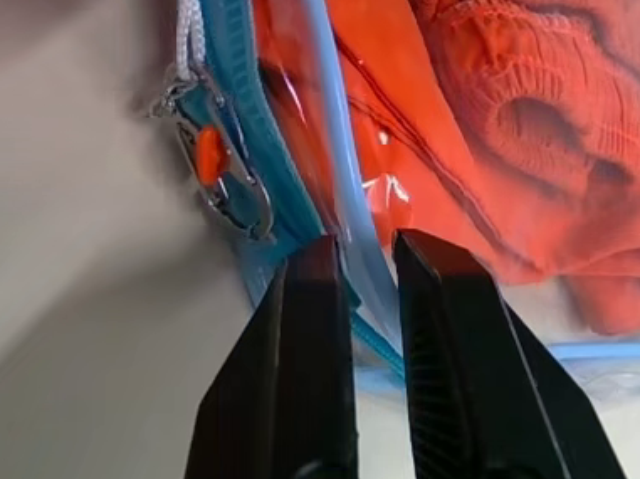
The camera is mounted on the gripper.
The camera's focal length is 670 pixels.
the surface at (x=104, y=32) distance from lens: 120 mm
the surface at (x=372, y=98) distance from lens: 115 mm
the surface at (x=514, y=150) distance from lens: 143 mm
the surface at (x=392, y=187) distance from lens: 118 mm
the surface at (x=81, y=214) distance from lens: 110 mm
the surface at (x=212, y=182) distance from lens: 109 mm
